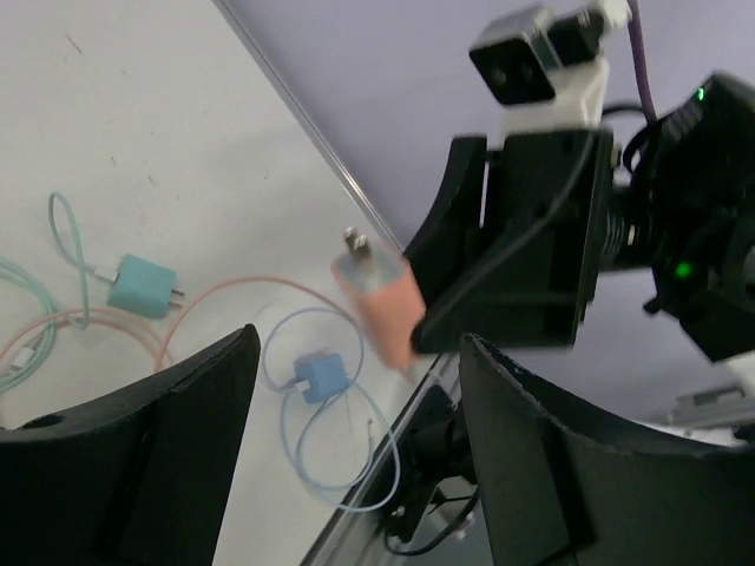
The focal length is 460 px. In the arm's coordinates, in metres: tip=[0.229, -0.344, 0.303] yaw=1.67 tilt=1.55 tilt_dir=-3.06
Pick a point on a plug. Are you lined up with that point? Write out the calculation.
Plug: pixel (143, 289)
Spot straight below the gripper: (97, 498)
Error right in the picture ≈ -0.029 m (measured parallel to the ground, though from here the point appears right of the landing spot)
Error up in the picture ≈ 0.153 m
Picture right, in the arm's axes = (cos(yaw), sin(yaw)) = (cos(1.67), sin(1.67)) = (-0.099, 0.995)
Picture up, in the arm's axes = (-sin(yaw), cos(yaw)) = (-0.995, -0.099)
Move = error right × picture right + error up × picture up = -0.029 × (-0.099, 0.995) + 0.153 × (-0.995, -0.099) = (-0.149, -0.044) m
New position = tip + move = (0.229, -0.344) + (-0.149, -0.044) = (0.080, -0.388) m
Length of the move = √((-0.149)² + (-0.044)²) = 0.155 m
Lined up (within 0.02 m)? 0.155 ≥ 0.02, so no
